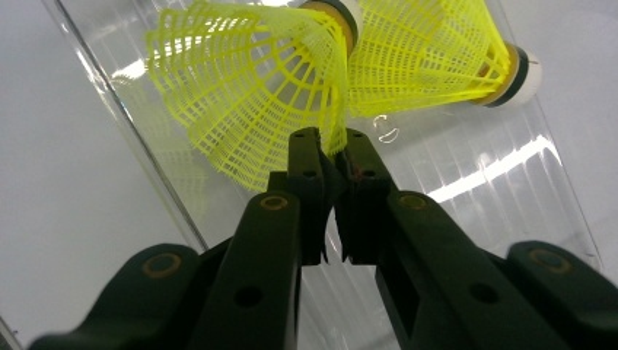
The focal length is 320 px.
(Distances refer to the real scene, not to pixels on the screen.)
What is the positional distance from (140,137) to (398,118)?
121 mm

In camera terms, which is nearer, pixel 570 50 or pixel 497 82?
pixel 497 82

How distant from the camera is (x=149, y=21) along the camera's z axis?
0.139 metres

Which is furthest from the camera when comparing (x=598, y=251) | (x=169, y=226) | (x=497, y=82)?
(x=598, y=251)

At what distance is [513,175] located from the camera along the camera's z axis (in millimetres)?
163

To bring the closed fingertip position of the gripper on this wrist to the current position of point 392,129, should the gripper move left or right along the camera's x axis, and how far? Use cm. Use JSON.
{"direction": "right", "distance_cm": 3.6}

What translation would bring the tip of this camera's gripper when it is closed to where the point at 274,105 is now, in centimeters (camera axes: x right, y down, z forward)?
(-1.9, -2.5, 2.5)

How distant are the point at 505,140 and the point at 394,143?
59mm

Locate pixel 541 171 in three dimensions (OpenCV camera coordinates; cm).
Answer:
(12.1, -0.2, 16.4)

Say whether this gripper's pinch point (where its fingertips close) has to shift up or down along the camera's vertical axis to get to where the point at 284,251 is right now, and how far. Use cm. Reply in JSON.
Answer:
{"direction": "down", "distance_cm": 2.0}

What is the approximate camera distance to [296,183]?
0.082 m

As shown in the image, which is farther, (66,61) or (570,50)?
(570,50)

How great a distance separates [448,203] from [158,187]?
0.142 metres

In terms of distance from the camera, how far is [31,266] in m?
0.145

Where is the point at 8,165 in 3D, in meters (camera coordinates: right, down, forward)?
(-0.134, -0.004, 0.140)

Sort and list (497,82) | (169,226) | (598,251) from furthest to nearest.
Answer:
(598,251) → (169,226) → (497,82)

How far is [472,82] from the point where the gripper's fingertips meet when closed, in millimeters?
68

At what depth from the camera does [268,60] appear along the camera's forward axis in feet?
0.428

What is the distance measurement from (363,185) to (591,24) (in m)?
0.167

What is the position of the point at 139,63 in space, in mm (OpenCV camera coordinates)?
(-76, -50, 140)

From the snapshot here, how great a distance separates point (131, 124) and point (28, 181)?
2.07 inches

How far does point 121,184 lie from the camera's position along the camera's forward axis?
0.145 m

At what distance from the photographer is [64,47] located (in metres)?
0.137

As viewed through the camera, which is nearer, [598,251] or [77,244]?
[77,244]

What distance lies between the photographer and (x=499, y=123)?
0.159 meters

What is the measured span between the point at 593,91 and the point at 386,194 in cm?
15.7

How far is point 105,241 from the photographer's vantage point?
0.147 meters
